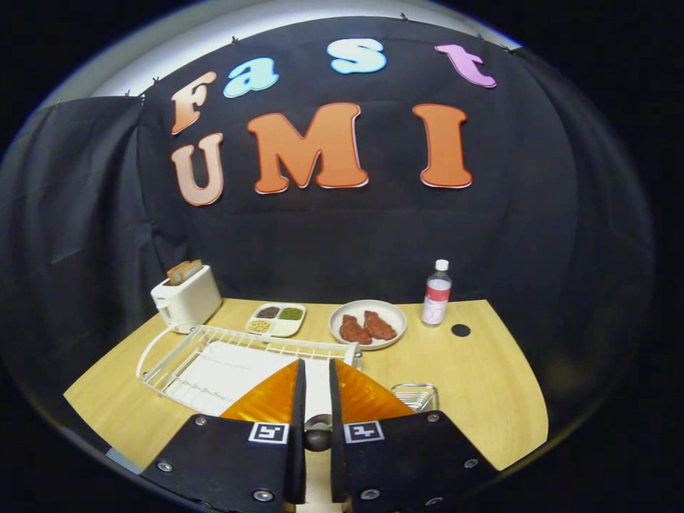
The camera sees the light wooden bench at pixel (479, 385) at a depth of 33.1 centimeters.
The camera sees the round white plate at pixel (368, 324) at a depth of 55.6 centimeters.
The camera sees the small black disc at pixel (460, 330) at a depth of 51.5 centimeters.
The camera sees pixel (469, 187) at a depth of 56.9 centimeters.
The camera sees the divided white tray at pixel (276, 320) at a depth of 59.2 centimeters.
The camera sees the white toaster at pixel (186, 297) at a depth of 50.8 centimeters.
